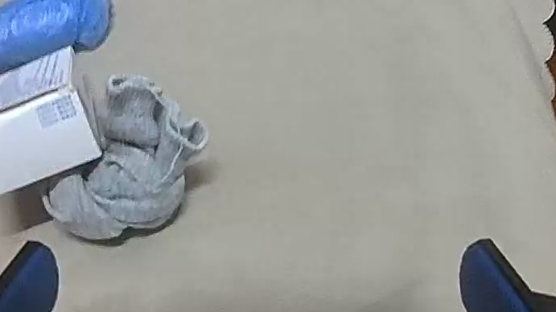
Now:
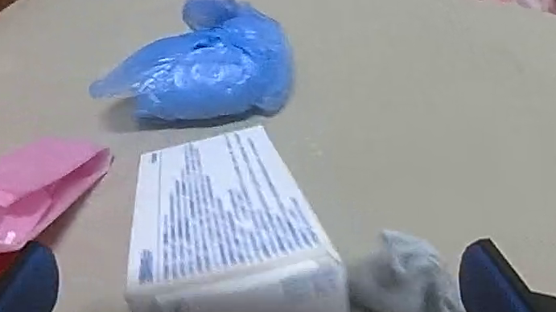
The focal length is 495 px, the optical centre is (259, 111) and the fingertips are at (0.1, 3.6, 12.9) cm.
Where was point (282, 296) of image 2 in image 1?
[38, 121]
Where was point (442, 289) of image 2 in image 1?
[167, 113]
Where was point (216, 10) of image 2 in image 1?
out of view
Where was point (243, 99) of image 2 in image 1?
[64, 36]
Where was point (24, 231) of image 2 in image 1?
out of view
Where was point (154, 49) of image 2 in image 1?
out of view
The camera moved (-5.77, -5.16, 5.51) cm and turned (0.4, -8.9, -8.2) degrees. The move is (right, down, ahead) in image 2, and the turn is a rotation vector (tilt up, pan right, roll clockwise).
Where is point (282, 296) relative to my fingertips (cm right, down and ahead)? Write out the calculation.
In image 1: (38, 121)
Lens distortion: noticeable, but triangulation still works here
Without the rotation = (38, 121) rotated by (-0.4, 8.9, 8.2) degrees = (125, 99)
Shift in y = 99 - 296 = -197 px
Pixels from centre = 99 - 111 = -12 px
Depth = (focal length * move down - pixels from centre * move ahead) / shift = (495 * (-5.16) - (-12) * 5.51) / (-197) = (-2554.2 - (-66.12)) / (-197) = -2488.08 / (-197) = 12.6 cm
Right of the camera: about 0.6 cm
Down from the camera: about 4.9 cm
From the fingertips = (right, down, depth) - fingertips = (0.6, 4.9, 12.6) - (0.1, 3.6, 12.9) = (0.5, 1.3, -0.3) cm
Between the fingers? maybe
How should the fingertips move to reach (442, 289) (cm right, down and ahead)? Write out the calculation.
In image 1: (167, 113)
Lens distortion: too large to triangulate
Depth by eye: about 13.2 cm
Right of the camera: about 5.4 cm
Down from the camera: about 5.3 cm
From the fingertips = (right, down, depth) - fingertips = (5.4, 5.3, 13.2) - (0.1, 3.6, 12.9) = (5.3, 1.7, 0.3) cm
Between the fingers? no
